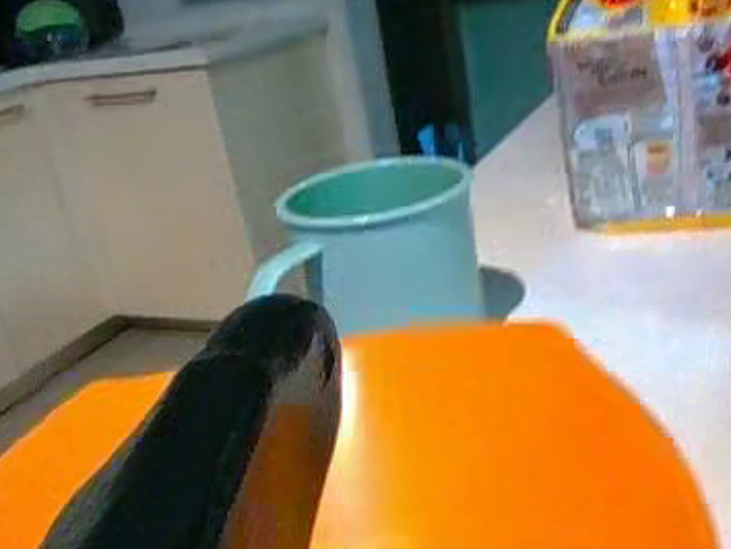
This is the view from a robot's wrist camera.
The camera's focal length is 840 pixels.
The surface at (x=250, y=446) has a depth from the camera of 7 cm.
In the comparison between the surface at (x=416, y=405) and the surface at (x=651, y=434), the closer to the camera is the surface at (x=651, y=434).
The surface at (x=599, y=91) is more remote from the camera than the surface at (x=335, y=343) by 33 cm.
The surface at (x=380, y=234) appears at a camera distance of 32 cm.
The distance from the surface at (x=380, y=234) to the surface at (x=599, y=91) is 19 cm.
From the lens, the surface at (x=269, y=417) is about 7 cm away.
